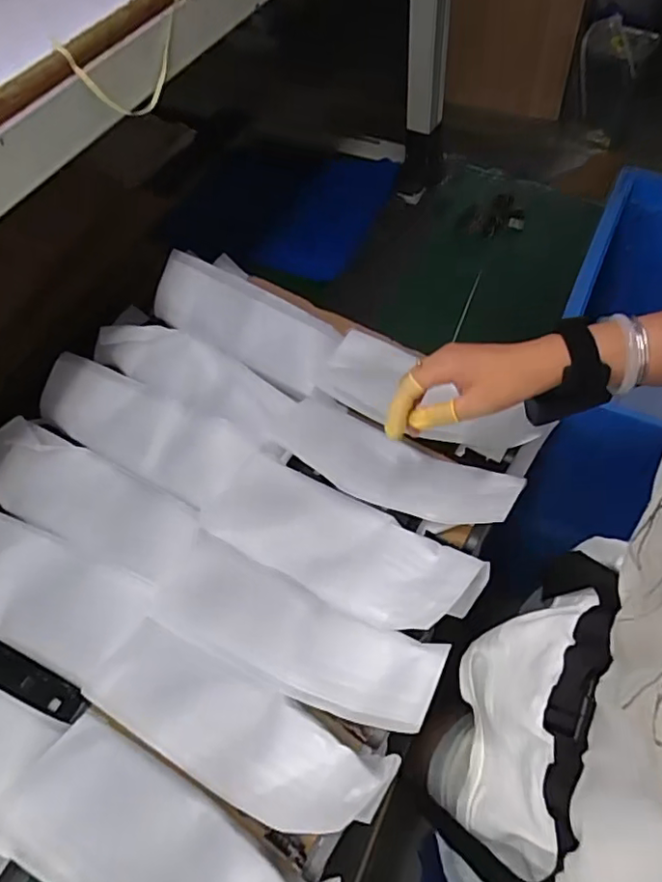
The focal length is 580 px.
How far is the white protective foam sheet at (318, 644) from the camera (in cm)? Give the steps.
Endpoints: (166, 574), (431, 702)
True span: about 24.0 cm
Apparent span = sqrt((431 - 166)^2 + (702 - 574)^2) = 294 px
Depth = focal length * true span / apparent span = 580 * 24.0 / 294 = 47.3 cm
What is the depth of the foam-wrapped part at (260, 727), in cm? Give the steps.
Endpoints: (103, 663), (372, 815)
True span: about 23.4 cm
Apparent span = sqrt((372 - 103)^2 + (815 - 663)^2) = 309 px
Depth = focal length * true span / apparent span = 580 * 23.4 / 309 = 43.9 cm
